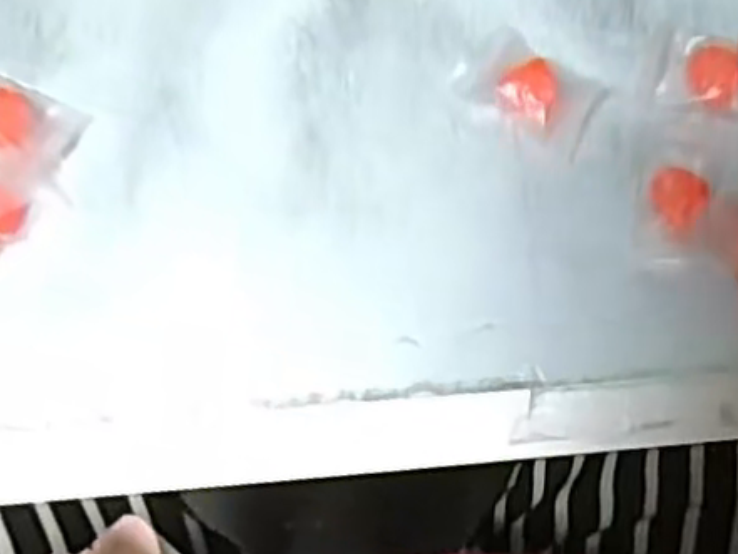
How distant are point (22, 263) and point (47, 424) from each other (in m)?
0.057

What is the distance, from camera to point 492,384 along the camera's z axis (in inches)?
15.09

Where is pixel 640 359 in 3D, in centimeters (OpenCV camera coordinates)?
(9.7, 2.9, 37.6)

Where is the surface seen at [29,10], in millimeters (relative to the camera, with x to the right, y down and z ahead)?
(-118, -94, 412)

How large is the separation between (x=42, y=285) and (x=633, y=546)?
261 millimetres

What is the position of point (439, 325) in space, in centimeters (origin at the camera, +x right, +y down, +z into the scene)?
(2.6, 1.8, 38.5)

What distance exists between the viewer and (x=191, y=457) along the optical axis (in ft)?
1.250

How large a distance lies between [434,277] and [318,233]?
0.044 metres

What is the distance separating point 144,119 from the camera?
0.402m

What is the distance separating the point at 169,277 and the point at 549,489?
211 millimetres

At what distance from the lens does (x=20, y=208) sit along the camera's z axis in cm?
39.5

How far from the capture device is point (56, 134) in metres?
0.400

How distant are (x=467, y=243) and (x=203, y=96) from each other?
0.107 m

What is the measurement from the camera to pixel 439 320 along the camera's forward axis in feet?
1.263

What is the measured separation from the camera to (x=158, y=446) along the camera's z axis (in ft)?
1.258

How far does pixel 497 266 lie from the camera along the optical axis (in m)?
0.387

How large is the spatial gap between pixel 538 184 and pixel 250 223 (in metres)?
0.103

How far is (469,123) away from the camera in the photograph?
391 mm
